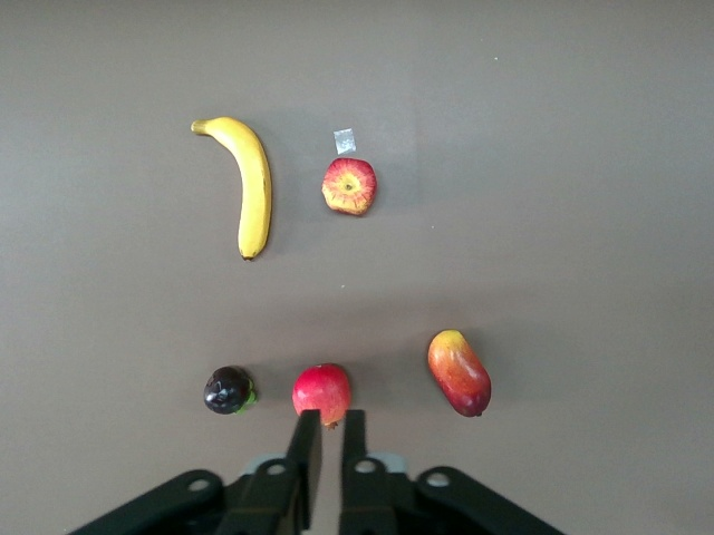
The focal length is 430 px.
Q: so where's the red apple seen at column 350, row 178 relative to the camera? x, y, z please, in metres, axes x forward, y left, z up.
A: (0.519, 0.012, 0.112)
